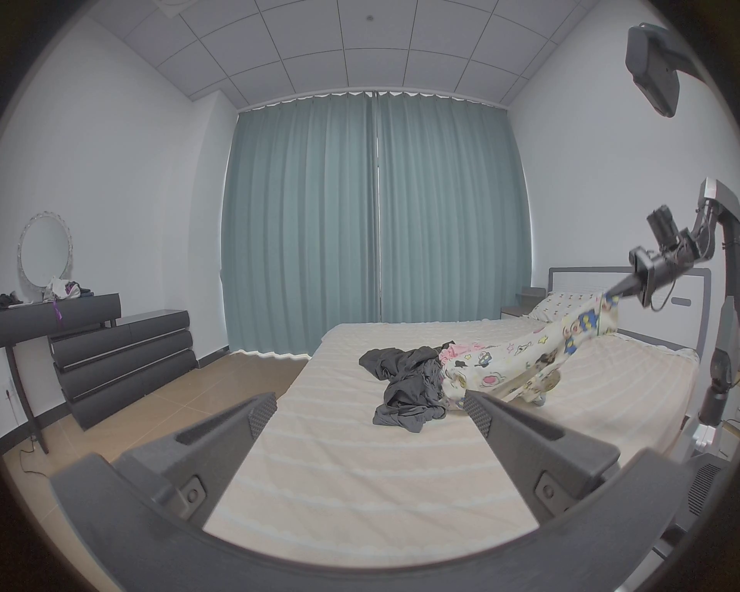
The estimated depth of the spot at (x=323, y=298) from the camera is 1.83 m.
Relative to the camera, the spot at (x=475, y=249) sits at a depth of 1.75 m.
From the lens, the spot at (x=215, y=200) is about 1.62 m away.
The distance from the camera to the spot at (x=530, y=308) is 1.57 m.
